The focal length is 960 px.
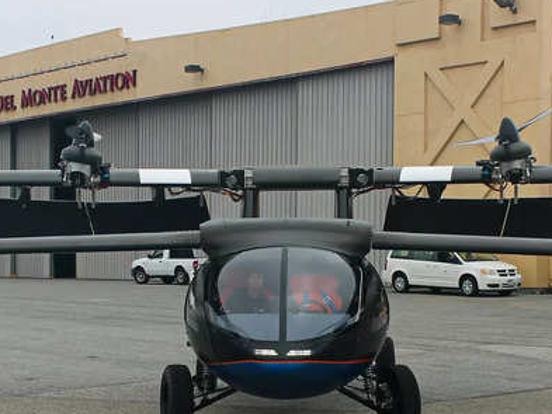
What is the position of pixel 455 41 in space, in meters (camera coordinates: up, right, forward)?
(6.25, 6.80, 36.67)

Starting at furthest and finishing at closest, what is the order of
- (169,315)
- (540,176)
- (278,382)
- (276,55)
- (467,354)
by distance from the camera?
(276,55) > (169,315) > (467,354) > (540,176) > (278,382)

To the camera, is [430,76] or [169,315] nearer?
[169,315]

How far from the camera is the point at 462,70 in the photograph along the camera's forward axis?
36.6 m

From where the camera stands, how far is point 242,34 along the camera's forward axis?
4369 centimetres

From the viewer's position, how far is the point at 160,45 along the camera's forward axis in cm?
4736

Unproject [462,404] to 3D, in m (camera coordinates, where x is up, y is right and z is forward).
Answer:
(-2.34, 2.21, 11.22)

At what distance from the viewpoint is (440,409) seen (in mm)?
10899

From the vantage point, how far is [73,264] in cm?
5433

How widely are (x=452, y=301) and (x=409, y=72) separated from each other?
35.6 ft

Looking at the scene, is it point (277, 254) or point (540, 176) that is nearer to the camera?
point (277, 254)

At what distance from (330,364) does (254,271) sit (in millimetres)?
1134

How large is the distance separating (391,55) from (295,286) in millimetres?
31443

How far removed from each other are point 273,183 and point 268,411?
2.61 m

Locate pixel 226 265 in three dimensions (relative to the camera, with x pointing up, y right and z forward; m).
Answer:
(-0.54, -0.45, 8.74)

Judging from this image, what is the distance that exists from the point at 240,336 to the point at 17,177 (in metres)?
4.39

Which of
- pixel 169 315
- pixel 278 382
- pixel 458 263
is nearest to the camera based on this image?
pixel 278 382

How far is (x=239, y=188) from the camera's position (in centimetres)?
1103

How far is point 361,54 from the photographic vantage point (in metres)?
39.6

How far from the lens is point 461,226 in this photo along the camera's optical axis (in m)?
11.9

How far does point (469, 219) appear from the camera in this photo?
11.8 metres

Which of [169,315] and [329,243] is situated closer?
[329,243]

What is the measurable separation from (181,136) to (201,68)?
399cm
